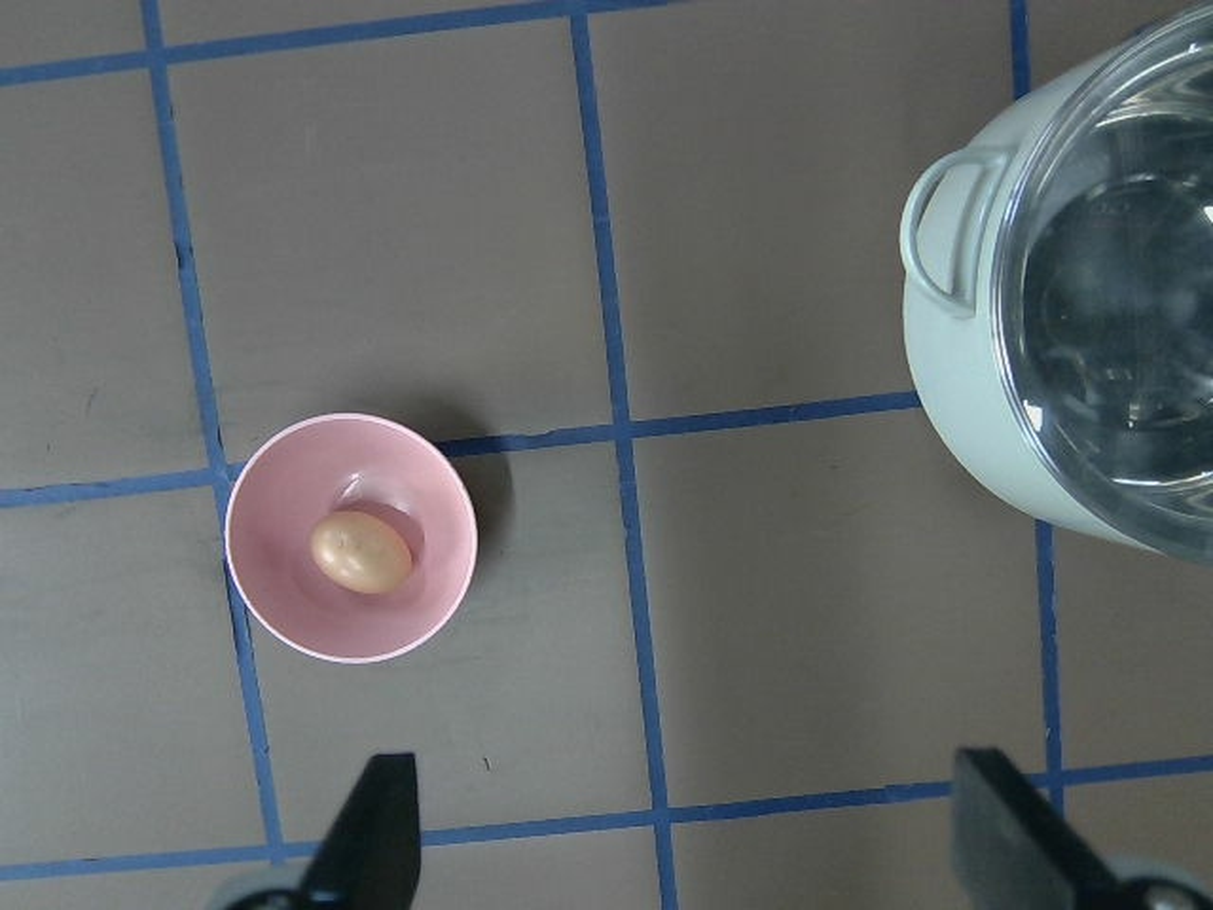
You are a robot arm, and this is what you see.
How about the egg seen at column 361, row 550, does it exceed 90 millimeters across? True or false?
False.
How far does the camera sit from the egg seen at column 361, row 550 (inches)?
19.3 inches.
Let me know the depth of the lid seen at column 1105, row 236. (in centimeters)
45.5 centimeters.
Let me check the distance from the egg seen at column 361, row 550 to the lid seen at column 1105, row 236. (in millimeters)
432 millimeters.
